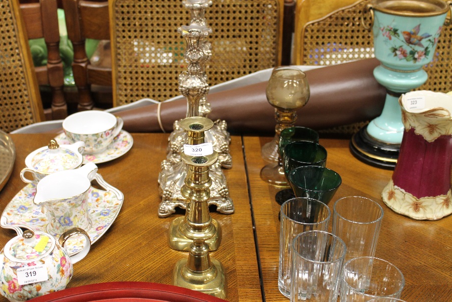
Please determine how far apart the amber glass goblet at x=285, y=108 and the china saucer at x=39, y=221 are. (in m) 0.430 metres
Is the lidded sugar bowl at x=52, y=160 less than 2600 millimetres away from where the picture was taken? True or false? true
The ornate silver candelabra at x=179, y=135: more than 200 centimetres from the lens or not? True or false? false
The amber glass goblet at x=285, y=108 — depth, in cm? 123.3 centimetres
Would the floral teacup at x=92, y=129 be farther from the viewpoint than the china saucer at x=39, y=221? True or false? true
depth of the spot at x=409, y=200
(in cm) 113.1 centimetres
